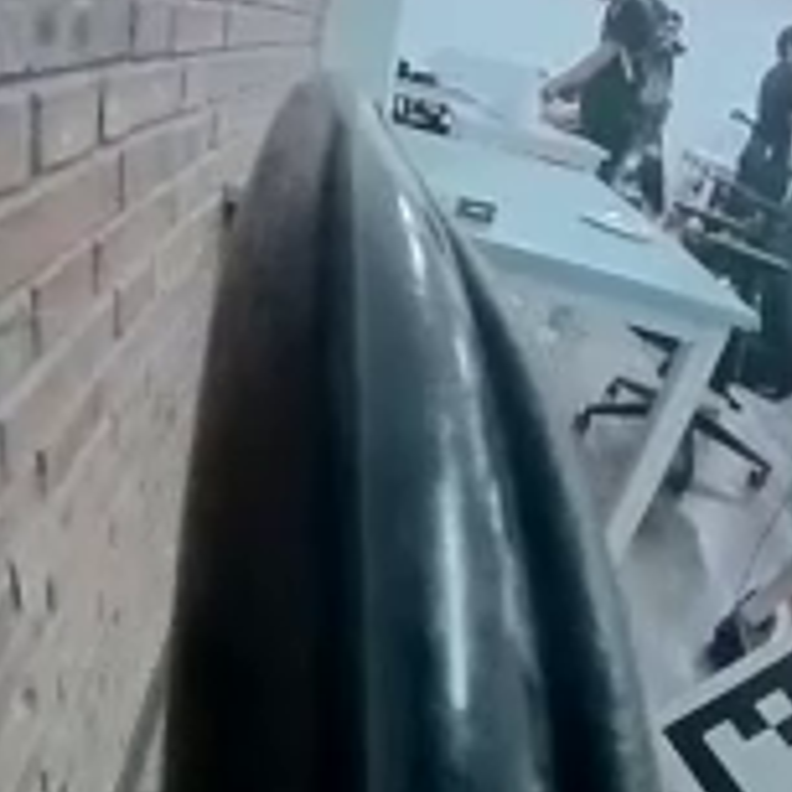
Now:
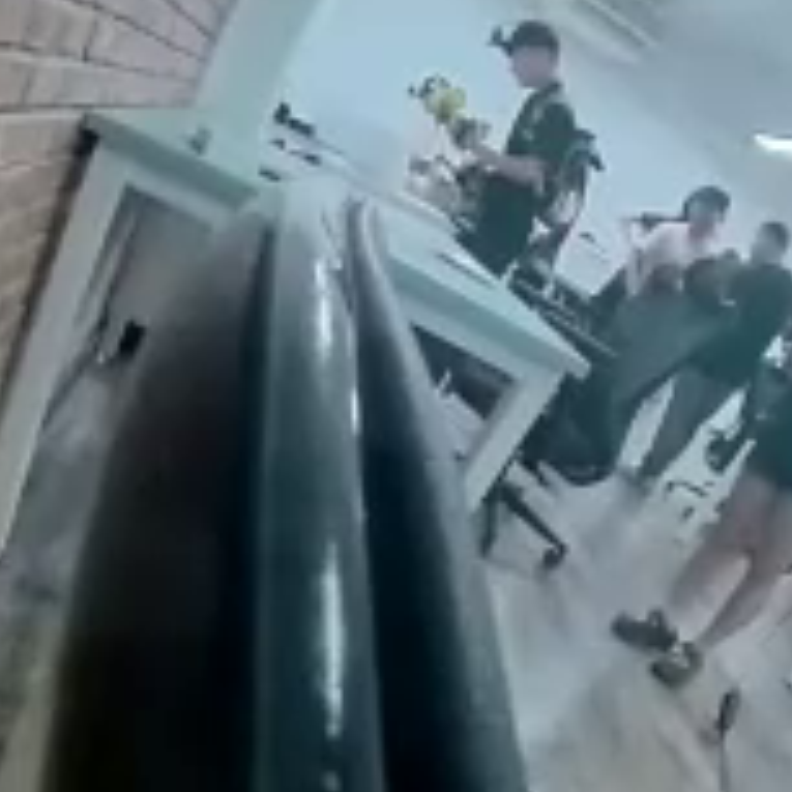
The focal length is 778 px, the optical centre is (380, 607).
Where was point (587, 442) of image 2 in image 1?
[777, 355]
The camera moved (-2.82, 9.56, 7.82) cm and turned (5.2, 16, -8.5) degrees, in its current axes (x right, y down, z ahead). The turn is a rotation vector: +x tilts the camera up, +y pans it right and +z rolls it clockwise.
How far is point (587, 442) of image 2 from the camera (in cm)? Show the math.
Same point in image 1: (777, 355)
Lens distortion: too large to triangulate
Depth ≈ 242.6 cm
